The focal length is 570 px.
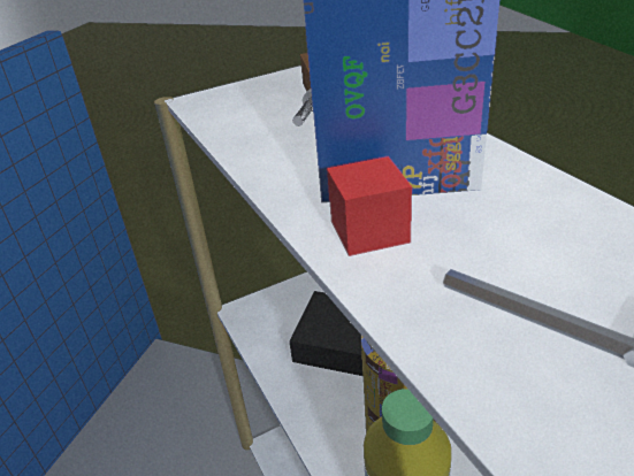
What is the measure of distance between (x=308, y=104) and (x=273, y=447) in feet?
1.587

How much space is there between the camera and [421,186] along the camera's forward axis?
31.7 cm

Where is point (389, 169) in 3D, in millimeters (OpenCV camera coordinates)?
(35, -34, 281)

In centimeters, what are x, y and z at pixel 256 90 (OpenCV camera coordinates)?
(-5.1, -12.3, 47.5)

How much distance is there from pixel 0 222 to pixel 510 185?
53.2 cm

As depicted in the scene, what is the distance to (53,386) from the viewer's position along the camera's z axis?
0.720m

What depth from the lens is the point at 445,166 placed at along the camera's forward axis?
0.310 metres

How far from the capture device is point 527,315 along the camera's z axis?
23.2cm

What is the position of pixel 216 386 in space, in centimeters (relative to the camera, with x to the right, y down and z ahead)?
(-14.4, 21.4, 82.5)

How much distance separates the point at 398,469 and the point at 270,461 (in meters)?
0.415

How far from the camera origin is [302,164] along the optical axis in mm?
361

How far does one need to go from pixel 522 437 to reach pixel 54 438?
2.312ft

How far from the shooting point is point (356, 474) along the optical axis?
43.8cm

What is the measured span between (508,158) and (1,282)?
545 mm

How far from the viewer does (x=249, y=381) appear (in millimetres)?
829

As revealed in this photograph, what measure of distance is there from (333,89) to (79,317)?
0.589 m

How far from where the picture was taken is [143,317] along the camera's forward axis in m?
0.875

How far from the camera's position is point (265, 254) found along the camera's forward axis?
2361 mm
